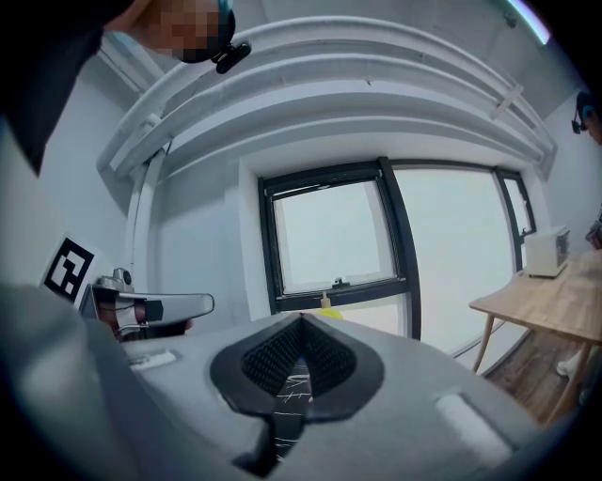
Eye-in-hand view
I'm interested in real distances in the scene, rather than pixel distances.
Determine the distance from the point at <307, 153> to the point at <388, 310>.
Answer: 117.0 centimeters.
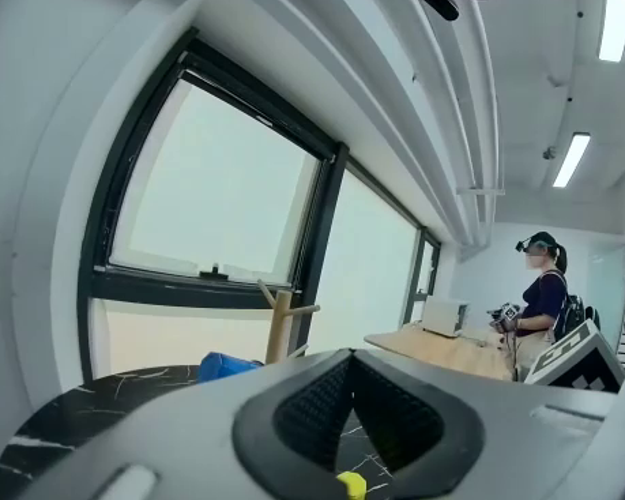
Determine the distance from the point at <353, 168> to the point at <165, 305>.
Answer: 123.1 centimeters.
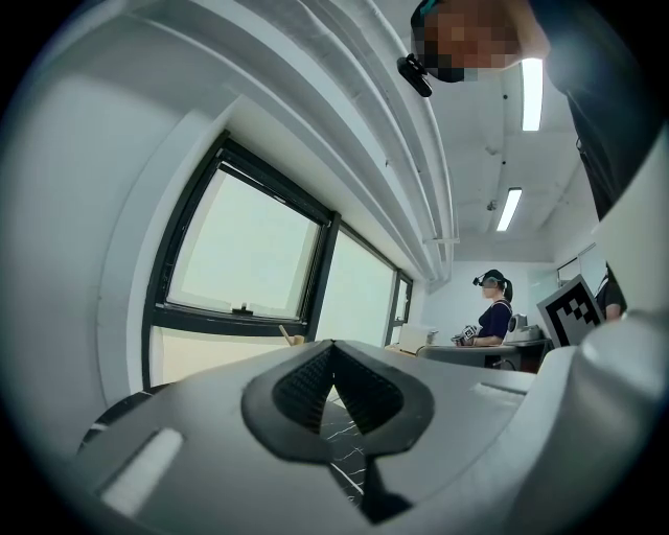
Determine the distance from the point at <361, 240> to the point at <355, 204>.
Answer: 56.7 centimeters.
